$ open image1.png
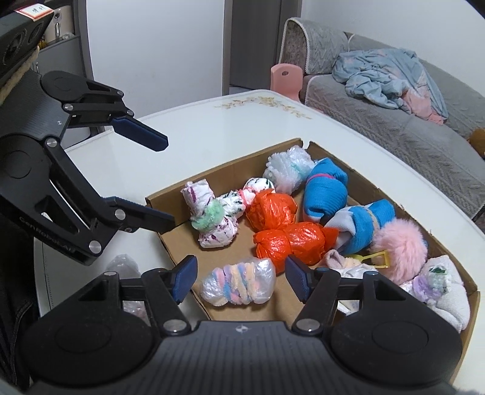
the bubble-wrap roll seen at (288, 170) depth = 244 mm
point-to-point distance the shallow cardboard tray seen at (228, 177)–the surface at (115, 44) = 1161 mm
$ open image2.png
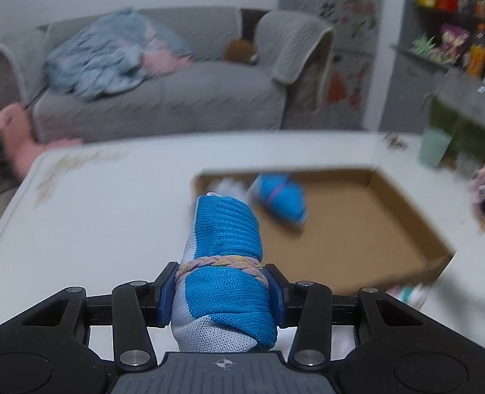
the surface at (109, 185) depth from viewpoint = 474 mm
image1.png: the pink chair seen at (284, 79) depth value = 1024 mm
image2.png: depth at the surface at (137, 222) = 409 mm
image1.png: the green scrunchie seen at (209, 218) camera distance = 203 mm
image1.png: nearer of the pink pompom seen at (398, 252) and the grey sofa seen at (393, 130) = the pink pompom
